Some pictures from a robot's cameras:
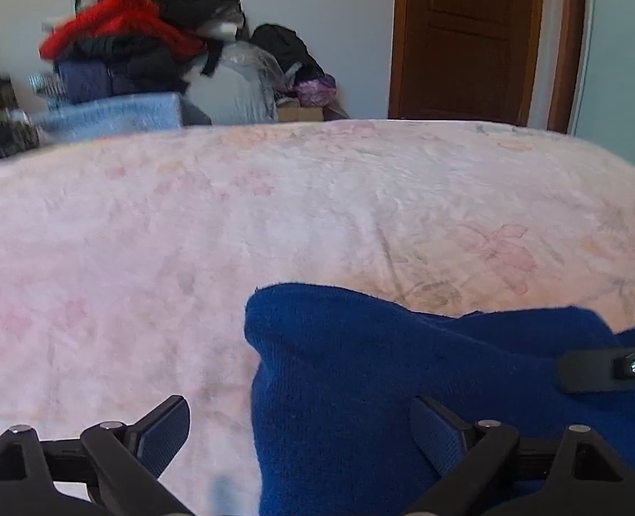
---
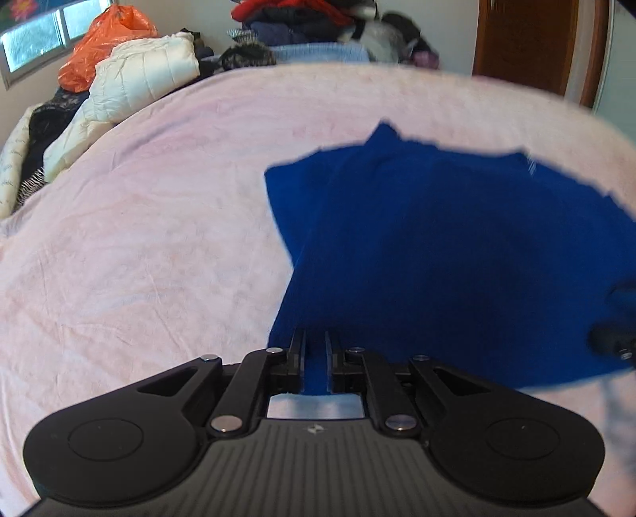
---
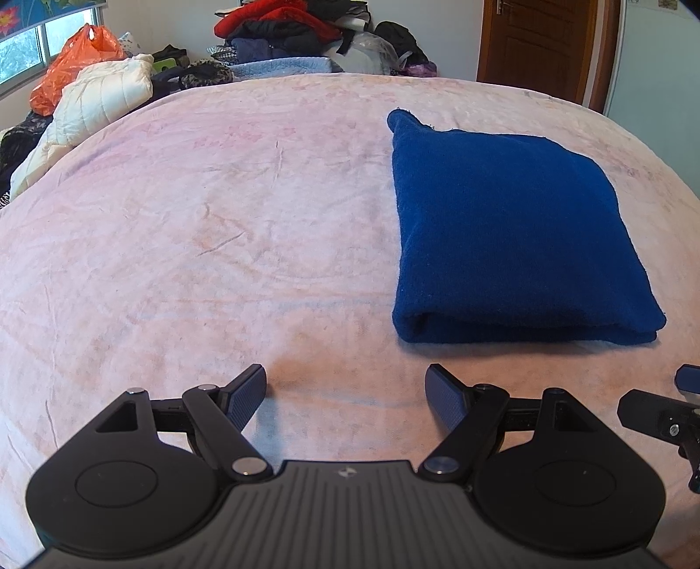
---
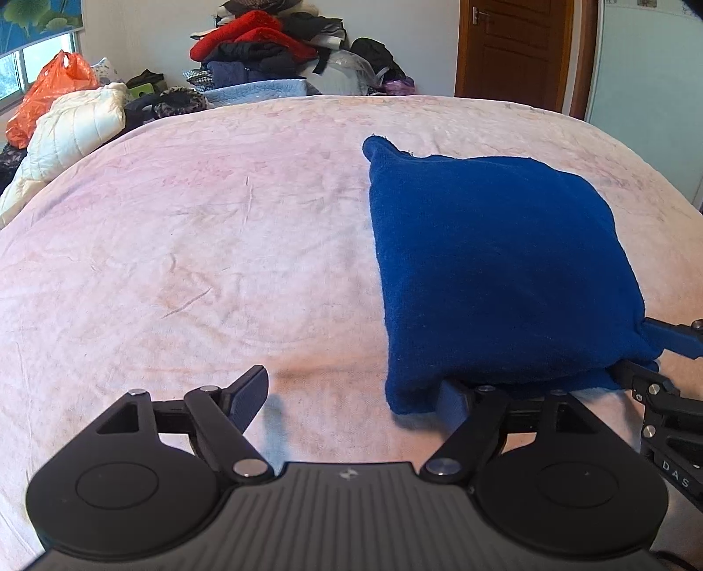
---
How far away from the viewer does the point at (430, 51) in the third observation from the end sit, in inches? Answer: It's roughly 60.4in from the lens.
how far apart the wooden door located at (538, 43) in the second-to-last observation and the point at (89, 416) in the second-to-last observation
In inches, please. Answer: Just about 106.8in.
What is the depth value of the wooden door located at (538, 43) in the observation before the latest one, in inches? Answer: Depth: 58.7in.
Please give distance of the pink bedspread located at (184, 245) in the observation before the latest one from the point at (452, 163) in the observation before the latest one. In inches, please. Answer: Roughly 8.4in.
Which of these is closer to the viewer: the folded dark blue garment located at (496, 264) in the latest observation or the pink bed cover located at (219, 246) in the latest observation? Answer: That's the folded dark blue garment.
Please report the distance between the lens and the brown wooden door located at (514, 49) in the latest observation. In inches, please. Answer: Estimated at 63.3in.
